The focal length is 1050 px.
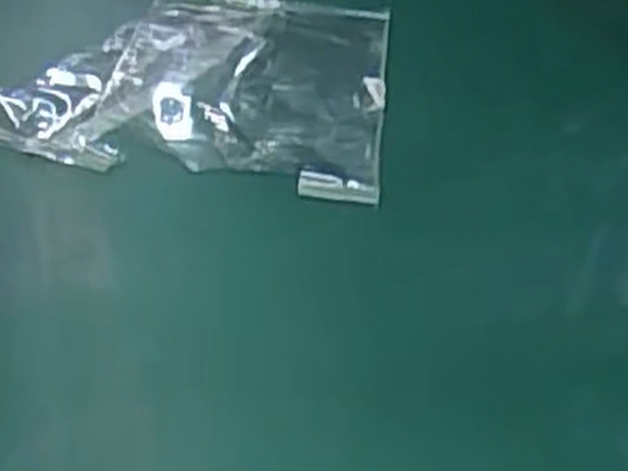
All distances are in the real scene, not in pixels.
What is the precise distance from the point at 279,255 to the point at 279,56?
17.6 cm

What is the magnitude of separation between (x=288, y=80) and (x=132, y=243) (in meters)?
0.16

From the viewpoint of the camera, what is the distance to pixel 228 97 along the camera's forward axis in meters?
0.49

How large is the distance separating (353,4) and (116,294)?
30.0 centimetres

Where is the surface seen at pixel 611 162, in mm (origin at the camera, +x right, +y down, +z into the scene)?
(116, -29, 449)

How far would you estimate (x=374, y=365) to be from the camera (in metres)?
0.33

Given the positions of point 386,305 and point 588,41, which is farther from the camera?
point 588,41

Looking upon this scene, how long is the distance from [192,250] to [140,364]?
0.07 meters

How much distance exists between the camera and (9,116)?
0.44 meters

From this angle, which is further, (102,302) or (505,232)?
(505,232)

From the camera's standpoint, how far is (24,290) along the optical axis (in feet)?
1.12

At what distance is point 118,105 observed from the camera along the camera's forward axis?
46.5cm

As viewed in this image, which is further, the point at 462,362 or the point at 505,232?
the point at 505,232

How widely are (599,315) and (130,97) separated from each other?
226 millimetres

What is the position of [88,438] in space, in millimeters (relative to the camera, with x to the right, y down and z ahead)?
(-63, 57, 288)

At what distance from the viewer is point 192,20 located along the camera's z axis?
0.55 m

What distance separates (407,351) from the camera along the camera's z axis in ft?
1.11

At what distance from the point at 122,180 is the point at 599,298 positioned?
0.18 metres

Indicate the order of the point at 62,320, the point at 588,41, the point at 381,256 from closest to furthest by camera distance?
the point at 62,320, the point at 381,256, the point at 588,41

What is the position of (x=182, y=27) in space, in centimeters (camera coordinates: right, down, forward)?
(-6.9, -10.9, 54.8)

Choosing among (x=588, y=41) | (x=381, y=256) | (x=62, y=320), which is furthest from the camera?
(x=588, y=41)

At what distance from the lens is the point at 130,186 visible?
411 mm

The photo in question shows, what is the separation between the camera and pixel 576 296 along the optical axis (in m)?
0.36
